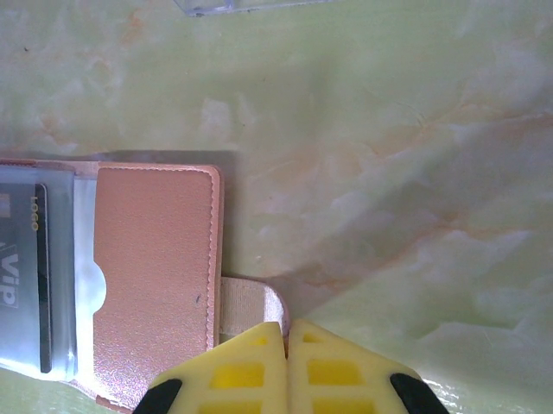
Q: Could the gripper sweep through the whole left half of the photo and hit the part of the card holder seen at column 158, row 308?
(a) no
(b) yes
A: b
Q: If air were blown at the dark chip card seen at column 26, row 323 from the outside inward toward the photo's middle, which way would the dark chip card seen at column 26, row 323 be pushed, left or right?
(a) right
(b) left
A: a
